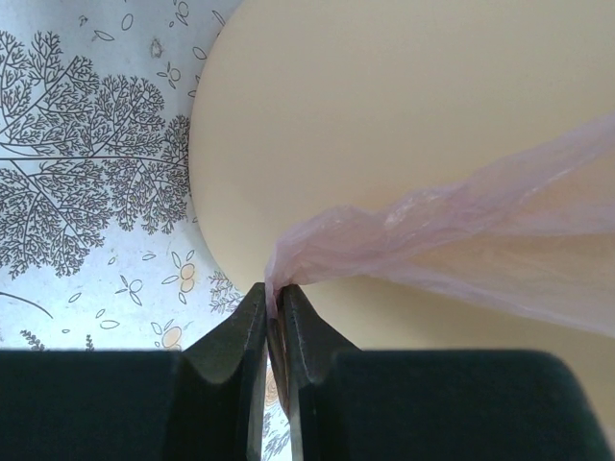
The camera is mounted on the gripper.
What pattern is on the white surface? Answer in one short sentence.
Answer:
It has dark line drawings of branching plants, with small leaves and flower-like shapes.
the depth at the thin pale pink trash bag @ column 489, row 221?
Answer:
Roughly 5.0 in.
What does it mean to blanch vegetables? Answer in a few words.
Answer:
Boil briefly, then cool quickly
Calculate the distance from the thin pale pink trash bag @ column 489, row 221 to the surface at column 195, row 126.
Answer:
Roughly 5.3 in.
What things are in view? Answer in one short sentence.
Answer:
A dark gripper, a thin pale pink plastic sheet or bag, a smooth beige rounded object, and a white surface with a plant print are in view.
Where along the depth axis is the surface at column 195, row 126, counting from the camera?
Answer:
Roughly 7.6 in.
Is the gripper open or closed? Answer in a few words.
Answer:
Closed on thin material
